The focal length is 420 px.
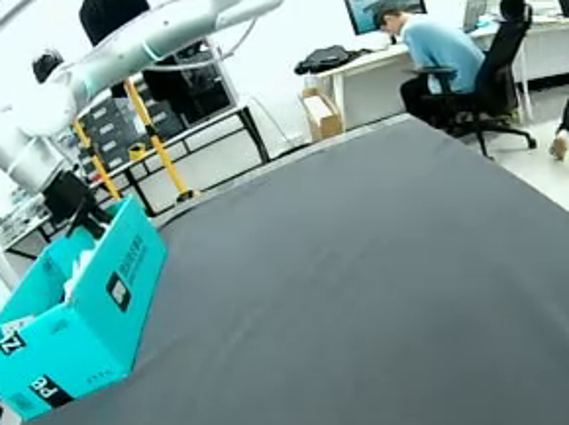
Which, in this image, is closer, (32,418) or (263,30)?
(32,418)

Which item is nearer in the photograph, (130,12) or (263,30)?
(130,12)

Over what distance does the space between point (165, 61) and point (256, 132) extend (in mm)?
1144

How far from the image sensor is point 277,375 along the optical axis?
0.45 m

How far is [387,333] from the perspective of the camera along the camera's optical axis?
43.1 cm

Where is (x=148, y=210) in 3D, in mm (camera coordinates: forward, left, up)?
(3662, 1246, 61)

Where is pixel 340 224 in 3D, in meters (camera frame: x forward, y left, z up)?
(0.695, -0.094, -0.020)

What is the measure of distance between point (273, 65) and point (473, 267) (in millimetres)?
2987

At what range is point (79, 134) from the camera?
2.67 meters

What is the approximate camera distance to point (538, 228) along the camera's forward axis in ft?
1.58

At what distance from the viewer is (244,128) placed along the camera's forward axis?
340.4 cm

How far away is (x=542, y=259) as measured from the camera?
0.43 m

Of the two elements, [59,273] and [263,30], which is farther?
[263,30]

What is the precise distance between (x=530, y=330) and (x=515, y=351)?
0.03 meters

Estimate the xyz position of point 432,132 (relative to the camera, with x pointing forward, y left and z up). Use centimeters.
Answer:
(94.2, -34.4, 20.4)

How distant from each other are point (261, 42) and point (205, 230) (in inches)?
100.96

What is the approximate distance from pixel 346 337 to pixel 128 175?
133.36 inches

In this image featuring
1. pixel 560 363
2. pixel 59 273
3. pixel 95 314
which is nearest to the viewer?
pixel 560 363

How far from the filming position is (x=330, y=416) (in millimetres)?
364

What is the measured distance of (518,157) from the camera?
7.441ft

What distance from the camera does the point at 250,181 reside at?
3.598ft

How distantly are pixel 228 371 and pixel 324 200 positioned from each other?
0.42 metres

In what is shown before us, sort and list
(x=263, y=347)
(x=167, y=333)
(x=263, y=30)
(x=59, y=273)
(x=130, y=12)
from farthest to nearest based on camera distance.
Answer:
(x=263, y=30) > (x=130, y=12) > (x=59, y=273) > (x=167, y=333) > (x=263, y=347)
